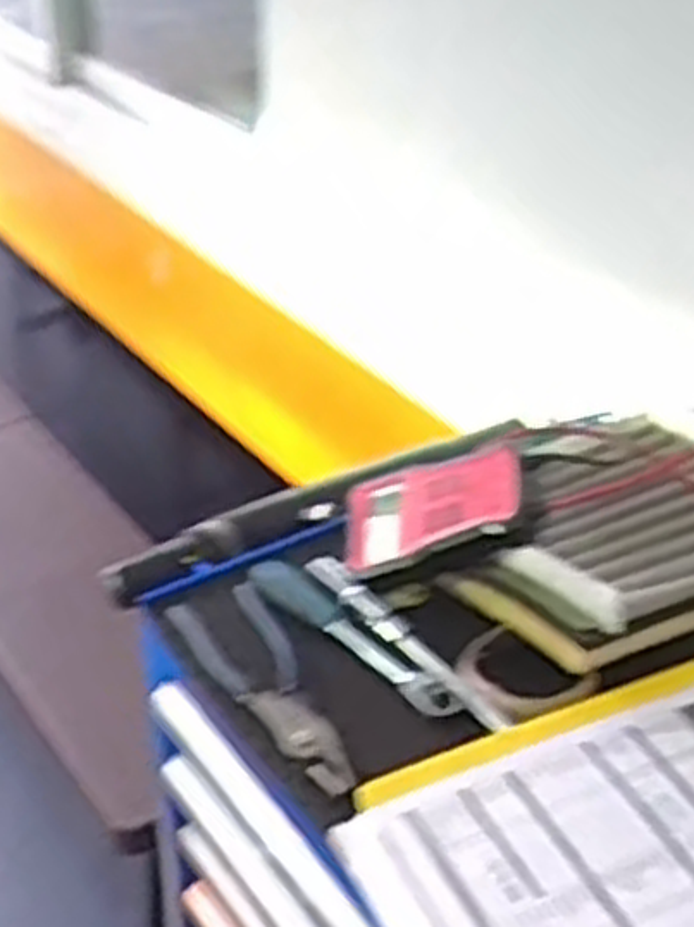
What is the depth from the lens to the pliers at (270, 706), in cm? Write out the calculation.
Edge pixels: (164, 611), (354, 786)
True span parallel to the image plane ~ 17.2 cm
Apparent span = sqrt((354 - 164)**2 + (786 - 611)**2) = 258 px
Focal length ~ 1260 px
Depth = focal length * true span / apparent span = 1260 * 17.2 / 258 = 84.0 cm
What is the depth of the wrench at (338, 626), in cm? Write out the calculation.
Edge pixels: (252, 566), (461, 712)
True span parallel to the image plane ~ 17.8 cm
Apparent span = sqrt((461 - 252)**2 + (712 - 566)**2) = 255 px
Depth = focal length * true span / apparent span = 1260 * 17.8 / 255 = 88.0 cm
